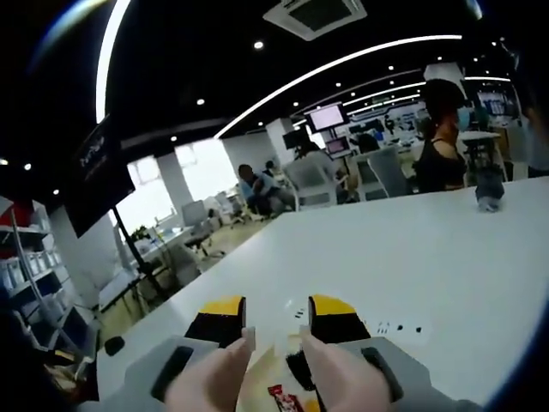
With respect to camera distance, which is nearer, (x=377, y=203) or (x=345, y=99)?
(x=377, y=203)

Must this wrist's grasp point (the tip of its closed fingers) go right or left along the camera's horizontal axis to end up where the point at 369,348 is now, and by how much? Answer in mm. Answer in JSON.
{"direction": "right", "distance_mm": 24}

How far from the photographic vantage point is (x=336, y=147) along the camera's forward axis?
242.6 centimetres

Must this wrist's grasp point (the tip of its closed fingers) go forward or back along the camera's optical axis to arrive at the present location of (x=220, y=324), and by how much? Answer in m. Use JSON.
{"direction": "back", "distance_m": 0.062}

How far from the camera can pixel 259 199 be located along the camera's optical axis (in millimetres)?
2559

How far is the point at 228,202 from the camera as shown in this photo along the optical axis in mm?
4418

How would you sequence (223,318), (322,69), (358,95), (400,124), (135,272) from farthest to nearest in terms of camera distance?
(358,95) → (400,124) → (322,69) → (135,272) → (223,318)

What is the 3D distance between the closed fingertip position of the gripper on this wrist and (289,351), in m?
0.200

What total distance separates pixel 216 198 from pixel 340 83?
4692 millimetres

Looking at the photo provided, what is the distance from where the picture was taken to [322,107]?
2.240m

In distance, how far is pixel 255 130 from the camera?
597.7cm

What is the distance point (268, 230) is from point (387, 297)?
666 millimetres

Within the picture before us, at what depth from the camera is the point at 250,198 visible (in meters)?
2.574

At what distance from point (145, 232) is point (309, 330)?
111.79 inches

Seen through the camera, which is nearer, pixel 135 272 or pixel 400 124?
pixel 135 272

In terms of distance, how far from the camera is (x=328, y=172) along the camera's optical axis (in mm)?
1619

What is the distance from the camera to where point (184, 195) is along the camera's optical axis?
4.484 metres

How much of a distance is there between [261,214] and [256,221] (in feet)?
4.545

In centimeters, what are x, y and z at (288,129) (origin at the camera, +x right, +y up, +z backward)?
(37.0, 282.2, -568.7)

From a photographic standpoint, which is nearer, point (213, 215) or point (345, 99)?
point (213, 215)

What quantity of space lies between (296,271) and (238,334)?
43.0 cm

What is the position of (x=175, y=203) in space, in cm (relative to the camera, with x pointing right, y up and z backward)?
(-270.8, 23.2, -427.3)

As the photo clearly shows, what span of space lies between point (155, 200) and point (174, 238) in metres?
2.881

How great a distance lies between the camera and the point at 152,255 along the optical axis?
1577 millimetres

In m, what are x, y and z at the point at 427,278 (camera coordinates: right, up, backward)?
(0.289, -0.127, -0.244)

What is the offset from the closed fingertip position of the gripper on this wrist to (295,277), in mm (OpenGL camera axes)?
(35, -113, -319)

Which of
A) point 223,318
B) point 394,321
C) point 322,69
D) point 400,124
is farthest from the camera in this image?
point 400,124
